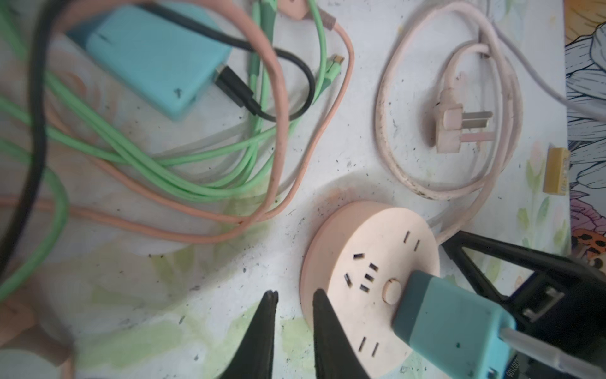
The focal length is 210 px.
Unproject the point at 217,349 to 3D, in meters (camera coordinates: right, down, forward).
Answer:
(-0.043, 0.087, 0.118)

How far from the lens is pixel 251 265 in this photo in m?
0.124

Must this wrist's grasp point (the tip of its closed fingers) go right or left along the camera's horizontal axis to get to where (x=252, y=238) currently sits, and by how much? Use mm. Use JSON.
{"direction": "left", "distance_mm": 24}

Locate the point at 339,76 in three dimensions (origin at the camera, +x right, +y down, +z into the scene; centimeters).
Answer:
(2.9, -6.7, 14.3)

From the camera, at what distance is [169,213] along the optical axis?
10.5 centimetres

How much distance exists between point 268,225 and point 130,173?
0.072 metres

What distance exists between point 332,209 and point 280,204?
4.3 centimetres

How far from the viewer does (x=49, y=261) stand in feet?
0.286

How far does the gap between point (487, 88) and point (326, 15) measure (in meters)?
0.212

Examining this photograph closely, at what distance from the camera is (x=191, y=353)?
0.113 meters

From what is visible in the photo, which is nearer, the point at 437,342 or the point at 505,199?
the point at 437,342

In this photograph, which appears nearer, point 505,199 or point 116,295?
point 116,295

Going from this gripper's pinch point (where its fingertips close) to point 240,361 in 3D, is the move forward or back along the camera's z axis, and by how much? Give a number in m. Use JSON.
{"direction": "back", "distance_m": 0.034}

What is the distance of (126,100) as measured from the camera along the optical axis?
95 mm

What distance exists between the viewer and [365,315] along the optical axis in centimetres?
12.6

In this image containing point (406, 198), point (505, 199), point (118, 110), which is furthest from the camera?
point (505, 199)

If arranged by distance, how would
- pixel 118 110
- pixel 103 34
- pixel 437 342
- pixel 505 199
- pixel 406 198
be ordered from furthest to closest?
pixel 505 199
pixel 406 198
pixel 437 342
pixel 118 110
pixel 103 34

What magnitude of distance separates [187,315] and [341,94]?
5.73 inches

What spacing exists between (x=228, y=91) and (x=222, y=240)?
6.9cm

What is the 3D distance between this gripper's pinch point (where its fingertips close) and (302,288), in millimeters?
42

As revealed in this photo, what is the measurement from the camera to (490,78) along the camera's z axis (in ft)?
0.741

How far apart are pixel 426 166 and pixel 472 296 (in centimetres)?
10.1

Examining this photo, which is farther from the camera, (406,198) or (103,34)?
(406,198)

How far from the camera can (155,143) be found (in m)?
0.101

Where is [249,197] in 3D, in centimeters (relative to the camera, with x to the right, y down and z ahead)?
(-2.6, 0.8, 12.2)

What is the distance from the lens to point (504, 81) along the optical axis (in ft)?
0.706

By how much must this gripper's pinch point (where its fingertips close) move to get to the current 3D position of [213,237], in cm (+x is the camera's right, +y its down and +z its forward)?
(-4.1, -2.5, 1.6)
